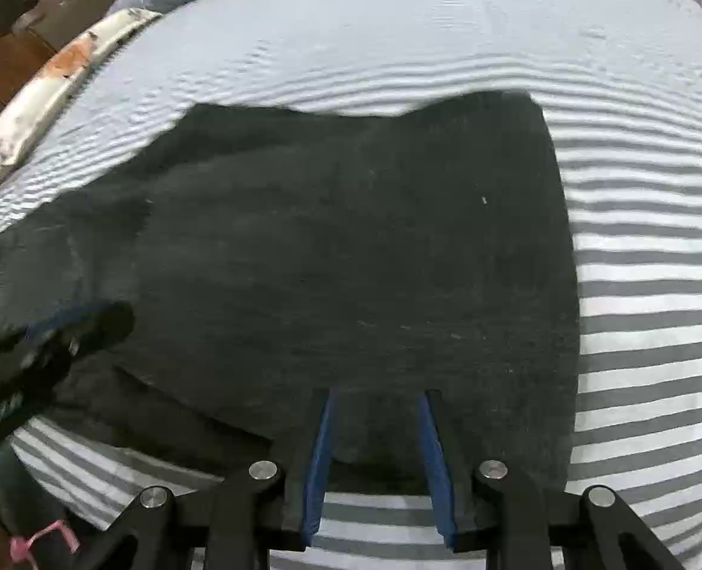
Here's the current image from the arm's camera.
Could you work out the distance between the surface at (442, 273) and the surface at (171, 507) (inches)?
Around 5.8 inches.

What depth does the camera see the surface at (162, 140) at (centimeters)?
Around 28.1 centimeters.

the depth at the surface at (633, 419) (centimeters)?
Around 12.3 centimeters.

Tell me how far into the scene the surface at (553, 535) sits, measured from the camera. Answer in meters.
Around 0.058 meters.

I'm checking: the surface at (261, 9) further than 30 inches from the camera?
No.

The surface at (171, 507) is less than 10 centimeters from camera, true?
Yes.

